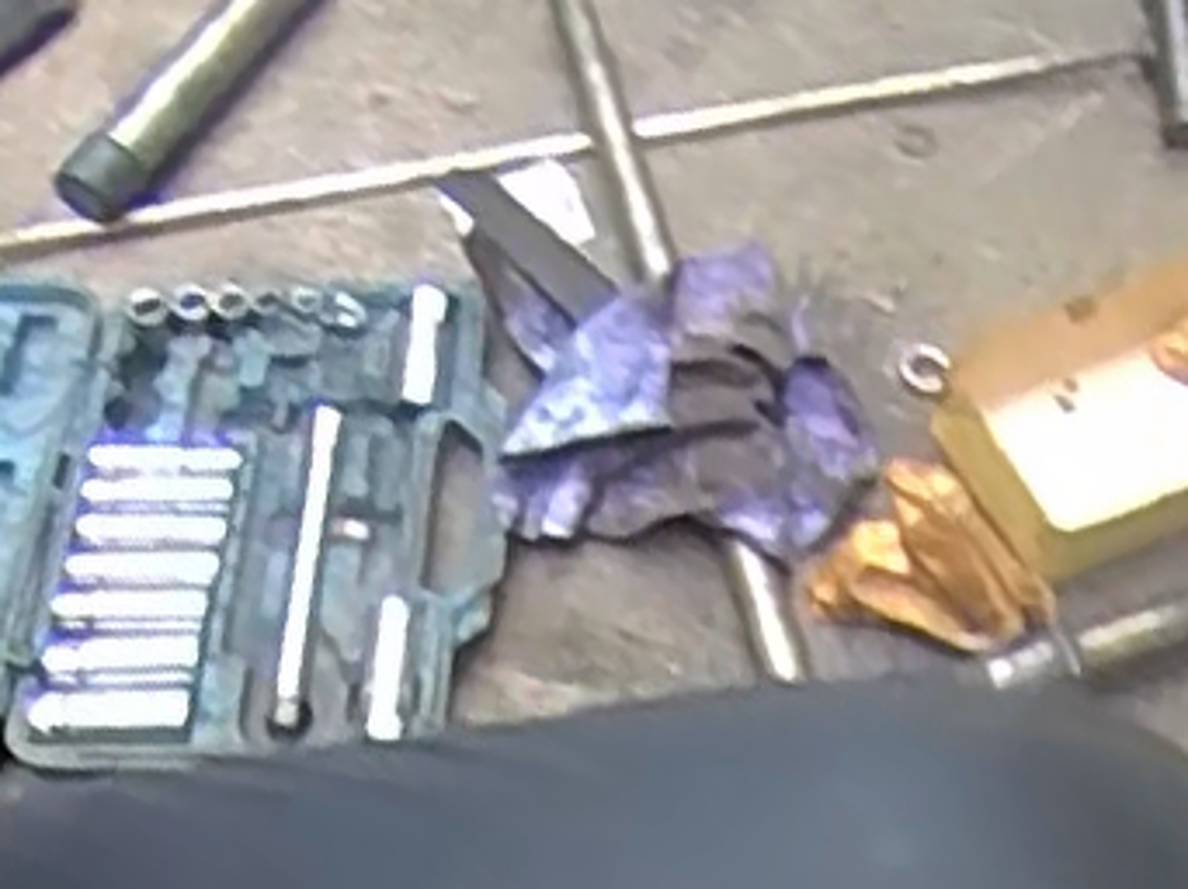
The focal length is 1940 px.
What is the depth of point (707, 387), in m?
0.820
